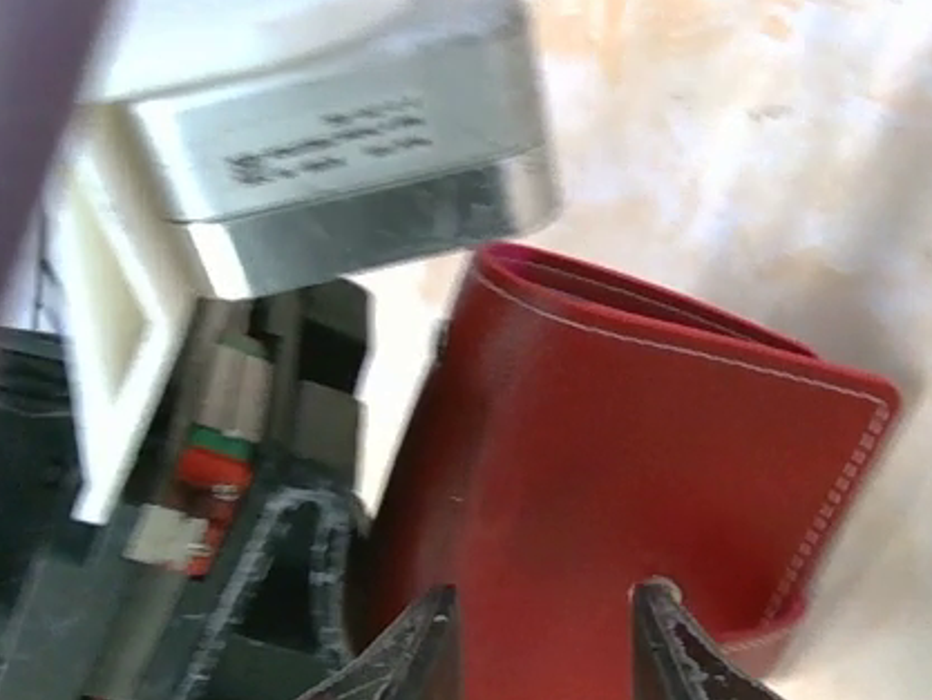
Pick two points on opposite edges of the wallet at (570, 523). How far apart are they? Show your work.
Physical span: about 7.8 cm
Opposite edges: (398, 454), (801, 616)
Span in the image = sqrt((801 - 398)^2 + (616 - 454)^2) = 434 px
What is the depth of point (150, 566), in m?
0.122
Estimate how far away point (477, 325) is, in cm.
14.8
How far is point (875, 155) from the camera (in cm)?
16.7
